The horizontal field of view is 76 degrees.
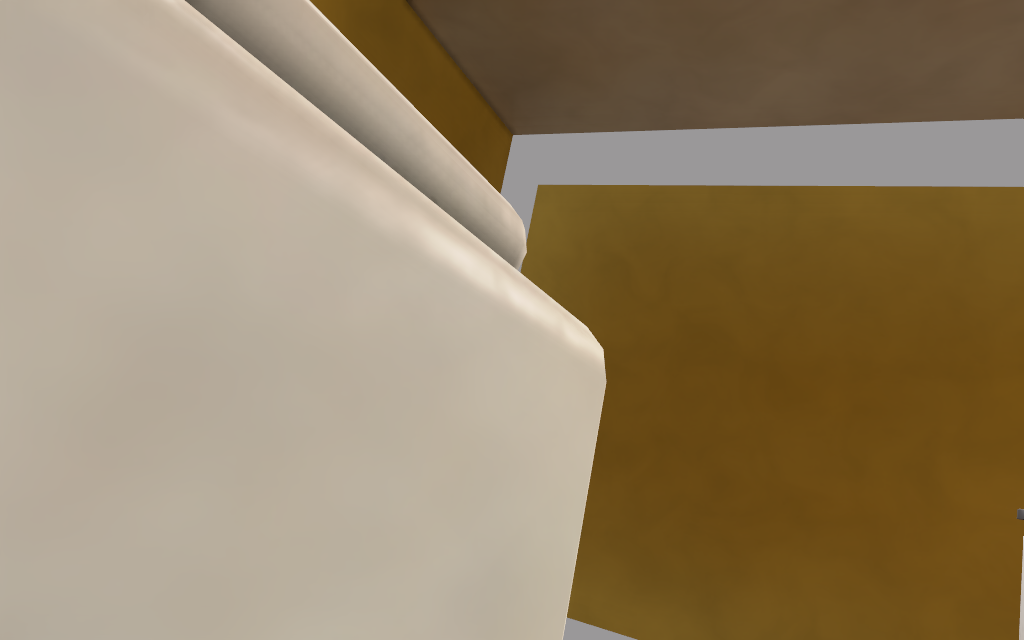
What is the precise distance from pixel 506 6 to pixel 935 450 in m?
3.229

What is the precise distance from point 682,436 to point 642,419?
0.274m

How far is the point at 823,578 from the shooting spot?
3.601m

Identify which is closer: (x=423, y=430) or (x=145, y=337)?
(x=145, y=337)

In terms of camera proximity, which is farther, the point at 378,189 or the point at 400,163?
the point at 400,163

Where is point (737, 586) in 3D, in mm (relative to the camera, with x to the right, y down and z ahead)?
(1303, 1540, 3761)

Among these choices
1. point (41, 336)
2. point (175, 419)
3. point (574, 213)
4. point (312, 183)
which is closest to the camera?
point (41, 336)

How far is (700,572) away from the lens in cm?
385.8

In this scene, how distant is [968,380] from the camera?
11.688ft

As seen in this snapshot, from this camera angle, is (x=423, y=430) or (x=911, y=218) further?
(x=911, y=218)

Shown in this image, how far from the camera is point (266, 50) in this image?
17.5 cm

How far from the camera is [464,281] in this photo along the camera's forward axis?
0.199 m

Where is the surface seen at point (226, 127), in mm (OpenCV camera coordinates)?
(-52, -35, 118)

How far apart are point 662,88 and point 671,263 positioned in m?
1.315

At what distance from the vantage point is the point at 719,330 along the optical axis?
4.172m

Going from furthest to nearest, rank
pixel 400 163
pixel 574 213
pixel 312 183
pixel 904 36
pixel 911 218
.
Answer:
pixel 574 213 → pixel 911 218 → pixel 904 36 → pixel 400 163 → pixel 312 183

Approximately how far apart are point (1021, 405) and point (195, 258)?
4339 mm

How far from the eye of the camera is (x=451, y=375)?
0.644ft

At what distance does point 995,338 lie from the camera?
356.2 cm

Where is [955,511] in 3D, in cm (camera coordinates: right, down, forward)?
(234.3, 101.2, 343.8)

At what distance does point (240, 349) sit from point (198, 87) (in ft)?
0.156

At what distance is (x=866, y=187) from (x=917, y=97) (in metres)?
0.988

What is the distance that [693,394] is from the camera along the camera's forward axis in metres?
4.136
